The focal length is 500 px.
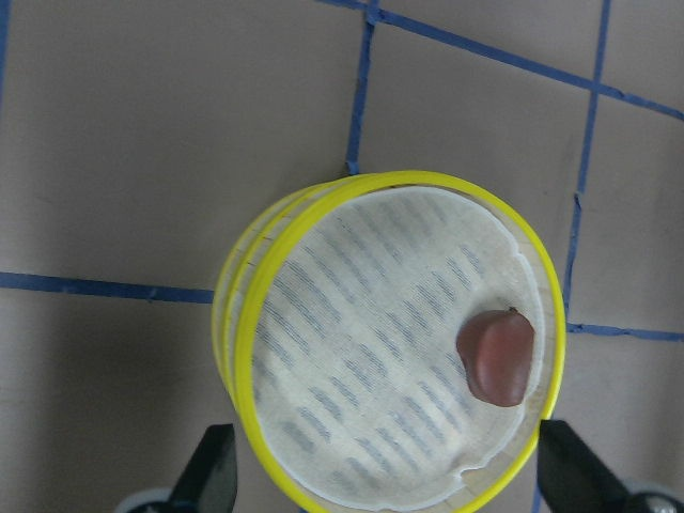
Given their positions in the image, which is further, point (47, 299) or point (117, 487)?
point (117, 487)

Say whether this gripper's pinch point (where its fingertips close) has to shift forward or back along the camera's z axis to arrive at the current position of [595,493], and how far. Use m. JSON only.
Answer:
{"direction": "back", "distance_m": 0.048}

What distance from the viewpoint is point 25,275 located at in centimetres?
32.7

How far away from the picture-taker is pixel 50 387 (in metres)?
0.339

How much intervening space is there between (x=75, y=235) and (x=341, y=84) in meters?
0.225

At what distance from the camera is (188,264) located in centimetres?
36.4

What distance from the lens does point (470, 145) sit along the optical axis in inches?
17.35

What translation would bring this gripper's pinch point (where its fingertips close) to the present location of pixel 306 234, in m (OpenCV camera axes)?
(-0.035, -0.071, 0.127)

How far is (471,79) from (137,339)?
13.67 inches

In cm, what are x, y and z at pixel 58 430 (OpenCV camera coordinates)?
(-19.9, 11.9, 34.2)

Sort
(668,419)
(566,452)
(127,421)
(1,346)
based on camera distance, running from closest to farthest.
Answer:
(566,452) → (1,346) → (127,421) → (668,419)

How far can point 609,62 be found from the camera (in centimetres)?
49.2

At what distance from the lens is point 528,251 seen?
1.105 feet

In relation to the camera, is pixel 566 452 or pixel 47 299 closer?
pixel 566 452

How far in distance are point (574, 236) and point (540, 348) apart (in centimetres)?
18.2

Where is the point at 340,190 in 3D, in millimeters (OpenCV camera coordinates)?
(-2, -38, 276)

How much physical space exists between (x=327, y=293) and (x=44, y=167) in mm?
206

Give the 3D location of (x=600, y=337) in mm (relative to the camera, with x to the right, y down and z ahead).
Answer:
(264, 82, 513)

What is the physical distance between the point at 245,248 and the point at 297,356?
8.8 centimetres

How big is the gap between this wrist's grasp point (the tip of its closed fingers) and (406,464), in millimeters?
202

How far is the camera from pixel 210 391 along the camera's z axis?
0.377 m

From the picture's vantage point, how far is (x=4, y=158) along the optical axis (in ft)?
1.043

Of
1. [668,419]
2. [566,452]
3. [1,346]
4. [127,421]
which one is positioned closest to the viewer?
[566,452]

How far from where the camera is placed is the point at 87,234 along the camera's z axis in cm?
33.8

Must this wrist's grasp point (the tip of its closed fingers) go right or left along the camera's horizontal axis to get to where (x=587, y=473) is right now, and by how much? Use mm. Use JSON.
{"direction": "right", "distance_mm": 45}

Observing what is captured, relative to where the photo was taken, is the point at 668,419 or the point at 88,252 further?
the point at 668,419
